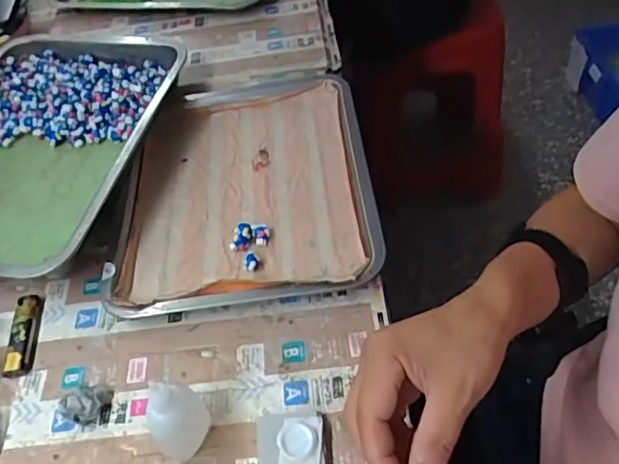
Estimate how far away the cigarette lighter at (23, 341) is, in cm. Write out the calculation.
Edges: (32, 294), (15, 377)
True span ≈ 7.7 cm
Span in the image = √((32 − 15)² + (377 − 294)²) = 85 px
Focal length ≈ 560 px
Depth = focal length × true span / span in the image = 560 × 7.7 / 85 = 50.7 cm
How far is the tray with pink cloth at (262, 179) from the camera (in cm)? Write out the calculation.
Edges: (101, 270), (382, 232)
True span ≈ 30.5 cm
Span in the image = √((382 − 101)² + (270 − 232)²) = 284 px
Depth = focal length × true span / span in the image = 560 × 30.5 / 284 = 60.1 cm
